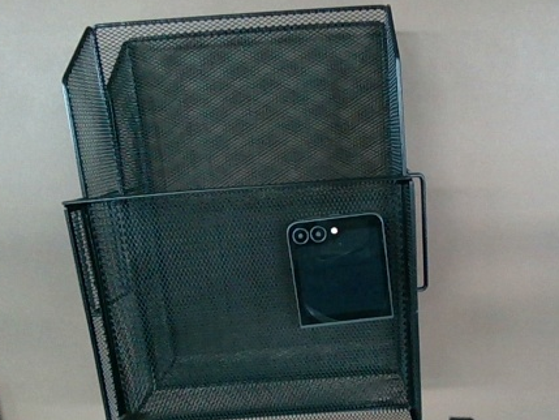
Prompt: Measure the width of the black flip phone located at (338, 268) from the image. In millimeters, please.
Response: about 72mm

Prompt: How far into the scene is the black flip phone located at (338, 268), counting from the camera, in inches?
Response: about 14.8in

